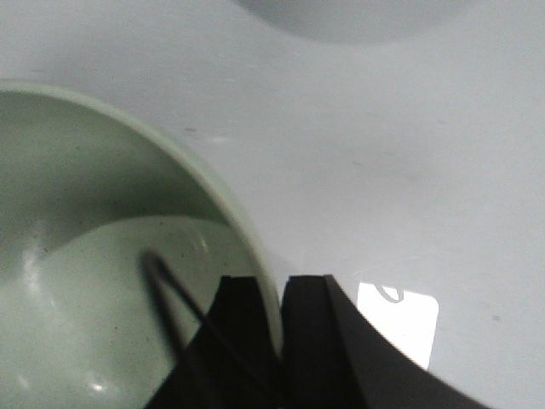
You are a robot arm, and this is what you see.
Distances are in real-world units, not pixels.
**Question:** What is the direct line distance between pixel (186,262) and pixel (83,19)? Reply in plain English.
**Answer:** It comes to 0.130 m.

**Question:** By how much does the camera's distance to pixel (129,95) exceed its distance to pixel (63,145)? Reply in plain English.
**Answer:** Pixel (129,95) sits 0.059 m further back.

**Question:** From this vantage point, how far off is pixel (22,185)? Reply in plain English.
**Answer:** Depth: 0.152 m.

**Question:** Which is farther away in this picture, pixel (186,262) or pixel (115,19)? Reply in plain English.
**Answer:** Probably pixel (115,19).

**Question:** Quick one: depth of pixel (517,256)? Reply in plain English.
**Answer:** Pixel (517,256) sits about 0.192 m away.

